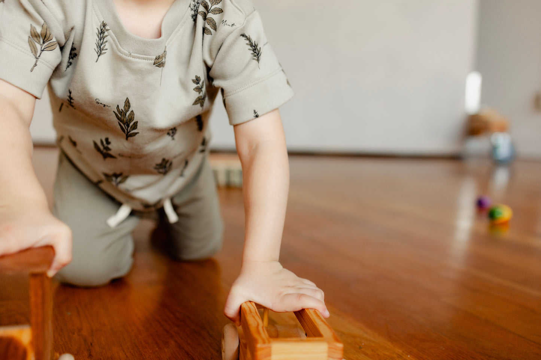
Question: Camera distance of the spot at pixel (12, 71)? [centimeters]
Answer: Roughly 69.3 centimeters

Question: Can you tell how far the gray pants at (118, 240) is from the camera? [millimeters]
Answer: Roughly 984 millimeters

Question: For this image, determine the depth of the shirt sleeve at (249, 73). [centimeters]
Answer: Roughly 77.0 centimeters

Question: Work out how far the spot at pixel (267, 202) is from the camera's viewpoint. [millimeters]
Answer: Roughly 732 millimeters

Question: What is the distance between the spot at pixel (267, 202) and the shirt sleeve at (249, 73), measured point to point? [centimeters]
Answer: Roughly 14.2 centimeters

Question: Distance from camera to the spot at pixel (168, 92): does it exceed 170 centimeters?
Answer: Nope

